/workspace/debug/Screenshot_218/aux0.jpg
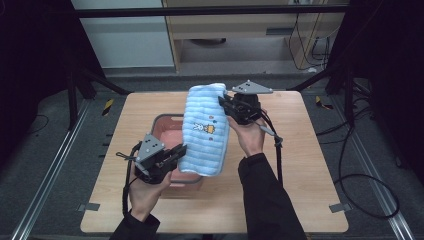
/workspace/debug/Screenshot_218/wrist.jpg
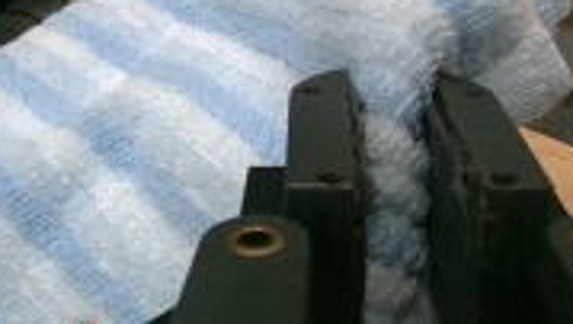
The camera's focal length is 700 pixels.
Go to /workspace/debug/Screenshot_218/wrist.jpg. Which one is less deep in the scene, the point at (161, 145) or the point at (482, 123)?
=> The point at (482, 123).
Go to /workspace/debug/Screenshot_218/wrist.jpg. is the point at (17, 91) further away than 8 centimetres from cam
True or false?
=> True.
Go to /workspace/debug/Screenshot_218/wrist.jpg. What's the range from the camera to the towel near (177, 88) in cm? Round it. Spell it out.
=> Thirteen centimetres.
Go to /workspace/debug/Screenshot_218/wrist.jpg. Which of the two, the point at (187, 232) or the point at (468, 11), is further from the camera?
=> The point at (468, 11).
